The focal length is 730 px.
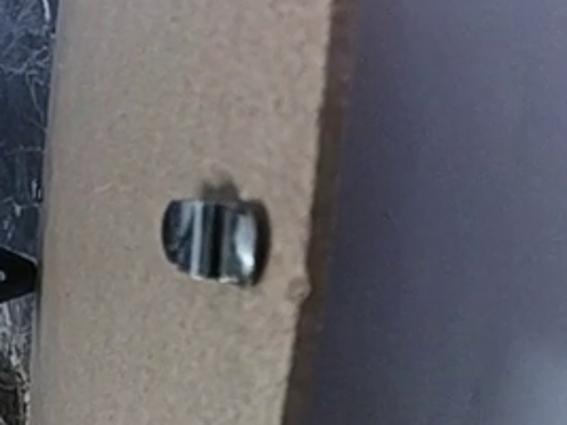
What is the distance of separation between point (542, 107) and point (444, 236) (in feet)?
0.125

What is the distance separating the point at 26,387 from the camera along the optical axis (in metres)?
0.356

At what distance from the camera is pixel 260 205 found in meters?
0.070

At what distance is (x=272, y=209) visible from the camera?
0.067 metres

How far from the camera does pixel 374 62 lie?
183 mm

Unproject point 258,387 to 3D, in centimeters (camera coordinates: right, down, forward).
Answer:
(-0.2, 1.7, 6.7)

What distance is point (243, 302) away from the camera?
0.072 meters

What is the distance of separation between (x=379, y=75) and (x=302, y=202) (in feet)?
0.418

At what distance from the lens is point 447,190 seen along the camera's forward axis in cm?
16.7

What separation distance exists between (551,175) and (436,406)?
0.061 metres

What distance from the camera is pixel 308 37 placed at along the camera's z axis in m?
0.062

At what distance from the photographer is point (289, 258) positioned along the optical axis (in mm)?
63

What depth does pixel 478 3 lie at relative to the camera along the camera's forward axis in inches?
6.28

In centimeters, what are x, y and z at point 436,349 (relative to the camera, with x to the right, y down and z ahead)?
(3.6, 3.2, 16.8)

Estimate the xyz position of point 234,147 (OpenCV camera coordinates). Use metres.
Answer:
(-0.005, -0.007, 0.077)

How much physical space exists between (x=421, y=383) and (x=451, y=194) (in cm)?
4.6

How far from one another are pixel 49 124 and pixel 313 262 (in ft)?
0.924

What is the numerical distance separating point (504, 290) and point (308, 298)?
0.105 meters
